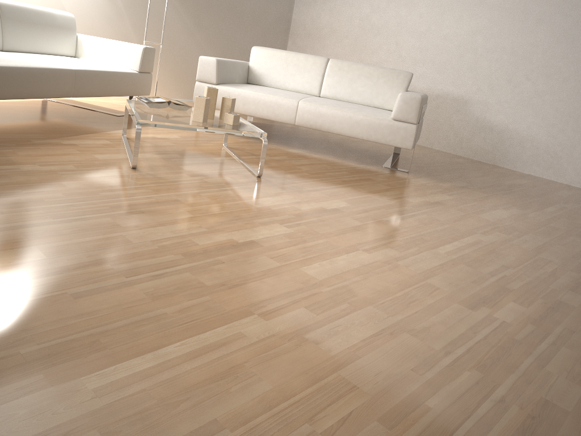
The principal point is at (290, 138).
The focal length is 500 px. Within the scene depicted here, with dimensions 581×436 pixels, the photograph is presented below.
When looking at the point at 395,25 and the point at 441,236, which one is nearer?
the point at 441,236

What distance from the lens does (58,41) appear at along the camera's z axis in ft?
12.5

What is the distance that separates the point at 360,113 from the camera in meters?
3.61

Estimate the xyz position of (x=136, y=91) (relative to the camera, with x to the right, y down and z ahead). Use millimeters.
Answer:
(-1195, -363, 3854)

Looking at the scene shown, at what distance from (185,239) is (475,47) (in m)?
4.15

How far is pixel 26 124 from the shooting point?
3.10m

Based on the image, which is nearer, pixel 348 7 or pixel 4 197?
pixel 4 197

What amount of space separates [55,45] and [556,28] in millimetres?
4262

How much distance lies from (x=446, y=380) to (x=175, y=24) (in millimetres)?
4865

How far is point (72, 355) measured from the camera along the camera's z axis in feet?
3.38

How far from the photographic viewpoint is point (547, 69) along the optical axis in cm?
455

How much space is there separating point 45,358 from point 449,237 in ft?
5.79

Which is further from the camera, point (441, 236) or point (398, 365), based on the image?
point (441, 236)

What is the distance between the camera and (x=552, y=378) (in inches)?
49.4

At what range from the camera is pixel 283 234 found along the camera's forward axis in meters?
1.95

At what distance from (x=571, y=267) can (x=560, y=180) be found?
8.61 ft

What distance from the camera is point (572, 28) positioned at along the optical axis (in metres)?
4.41

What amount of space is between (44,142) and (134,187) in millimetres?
863

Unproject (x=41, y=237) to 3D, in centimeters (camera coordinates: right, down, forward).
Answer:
(-78, 31, 155)

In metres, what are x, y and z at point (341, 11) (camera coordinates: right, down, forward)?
(0.62, -1.57, 6.11)

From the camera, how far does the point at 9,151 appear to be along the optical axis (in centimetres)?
242

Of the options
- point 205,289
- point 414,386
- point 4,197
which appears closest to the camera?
point 414,386

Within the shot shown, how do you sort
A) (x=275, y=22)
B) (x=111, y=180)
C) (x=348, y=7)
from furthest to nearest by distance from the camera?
(x=275, y=22) → (x=348, y=7) → (x=111, y=180)
